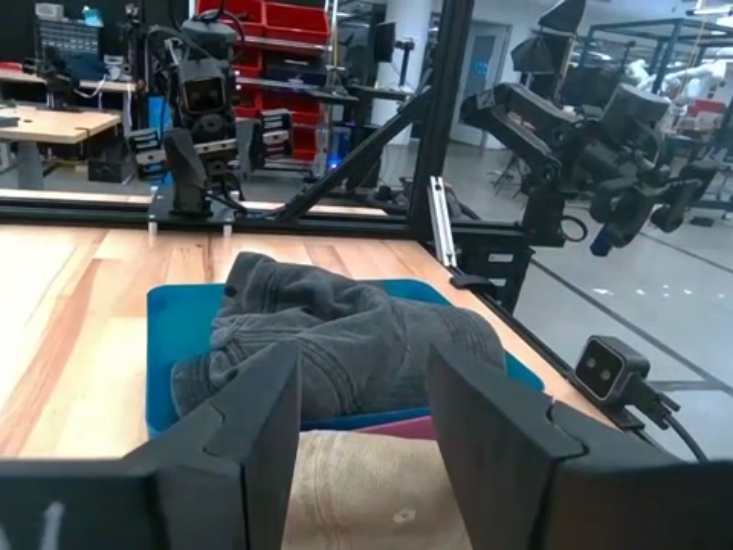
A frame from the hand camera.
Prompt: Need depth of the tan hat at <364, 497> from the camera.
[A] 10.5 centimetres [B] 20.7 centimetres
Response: [B]

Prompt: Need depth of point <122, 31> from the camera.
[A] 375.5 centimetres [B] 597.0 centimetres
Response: [A]

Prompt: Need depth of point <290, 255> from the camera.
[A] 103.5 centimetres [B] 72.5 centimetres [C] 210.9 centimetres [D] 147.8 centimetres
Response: [B]

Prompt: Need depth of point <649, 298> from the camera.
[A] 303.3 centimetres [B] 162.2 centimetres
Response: [A]

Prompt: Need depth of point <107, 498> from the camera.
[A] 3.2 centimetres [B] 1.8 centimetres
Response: [A]

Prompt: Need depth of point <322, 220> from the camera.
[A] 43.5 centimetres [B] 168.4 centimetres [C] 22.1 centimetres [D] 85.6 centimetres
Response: [D]

